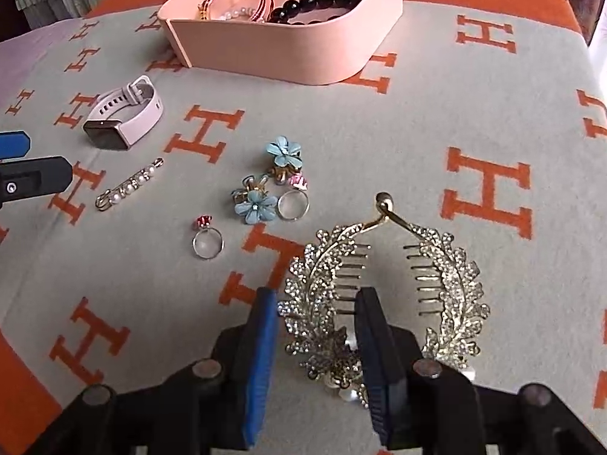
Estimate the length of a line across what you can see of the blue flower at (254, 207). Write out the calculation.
Physical size ≈ 2.0 cm
Opposite edges: (234, 207), (274, 207)
Apparent size = 274 - 234 = 40 px
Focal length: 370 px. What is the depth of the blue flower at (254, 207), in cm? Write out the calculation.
Distance = focal length * physical size / apparent size = 370 * 2.0 / 40 = 18.5 cm
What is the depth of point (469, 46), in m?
0.23
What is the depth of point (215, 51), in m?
0.25
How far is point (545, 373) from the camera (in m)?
0.12
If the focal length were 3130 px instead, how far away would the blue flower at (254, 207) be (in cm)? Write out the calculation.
Distance = focal length * physical size / apparent size = 3130 * 2.0 / 40 = 156.5 cm
